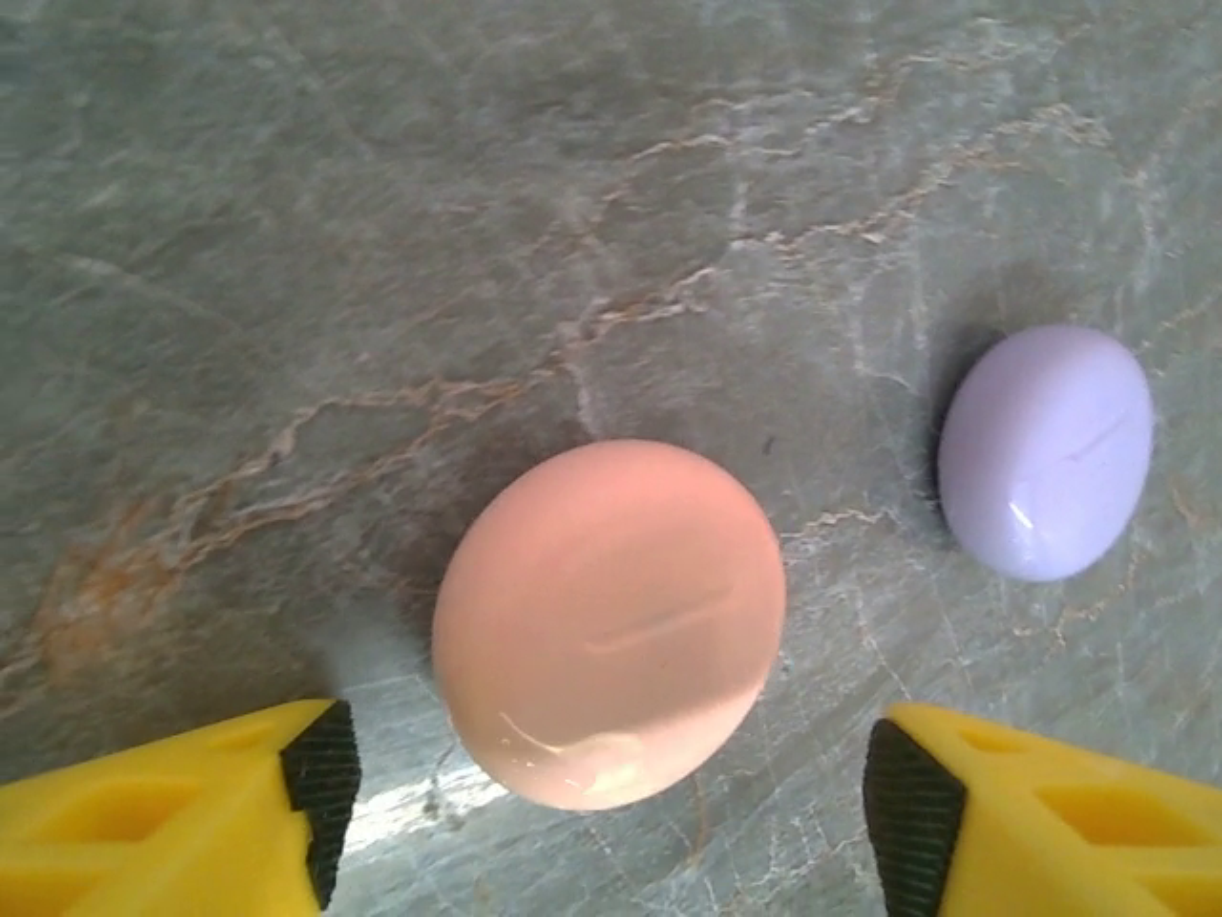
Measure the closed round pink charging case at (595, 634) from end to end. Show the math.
Physical size: about 4.9 cm
Edges: (473, 757), (743, 487)
Size in the image = sqrt((743 - 473)^2 + (757 - 487)^2) = 382 px
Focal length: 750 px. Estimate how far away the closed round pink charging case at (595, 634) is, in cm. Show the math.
Distance from the camera = focal length * physical size / size in the image = 750 * 4.9 / 382 = 9.6 cm
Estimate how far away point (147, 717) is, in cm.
8.5
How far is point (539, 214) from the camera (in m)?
0.098
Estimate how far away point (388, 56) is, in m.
0.085
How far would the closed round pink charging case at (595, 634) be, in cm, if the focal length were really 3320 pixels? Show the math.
Distance from the camera = focal length * physical size / size in the image = 3320 * 4.9 / 382 = 42.6 cm
